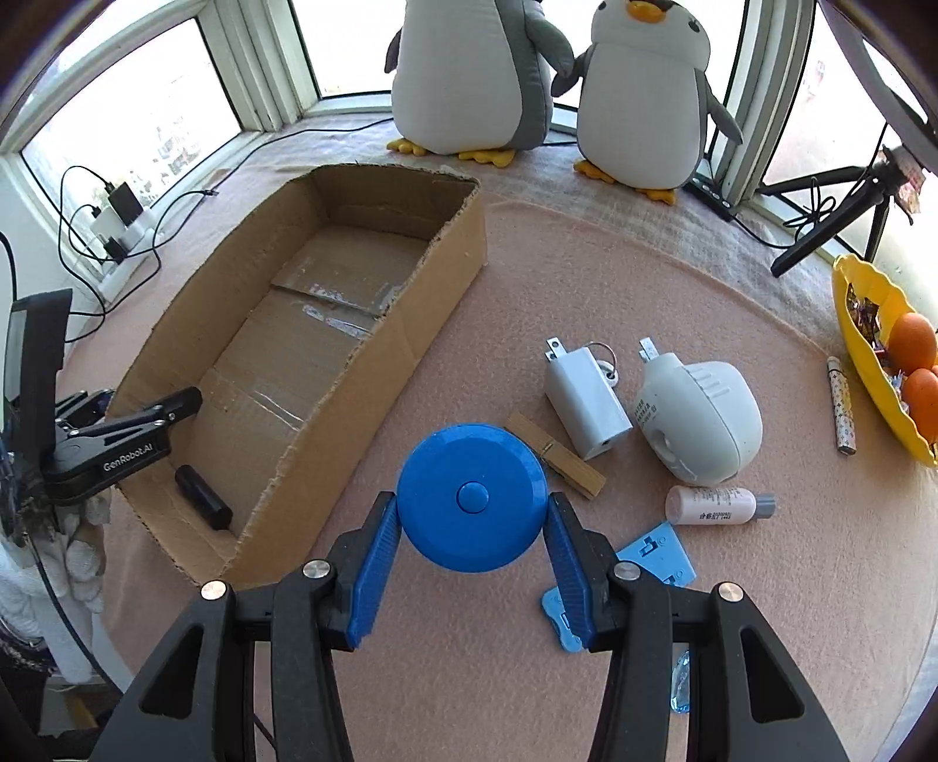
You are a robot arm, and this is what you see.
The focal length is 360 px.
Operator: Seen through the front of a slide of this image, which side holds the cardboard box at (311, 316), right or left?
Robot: left
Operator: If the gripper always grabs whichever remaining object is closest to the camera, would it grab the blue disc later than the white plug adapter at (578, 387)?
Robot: no
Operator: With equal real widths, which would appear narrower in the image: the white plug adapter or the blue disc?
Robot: the white plug adapter
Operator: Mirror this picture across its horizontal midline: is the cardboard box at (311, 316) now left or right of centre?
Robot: left
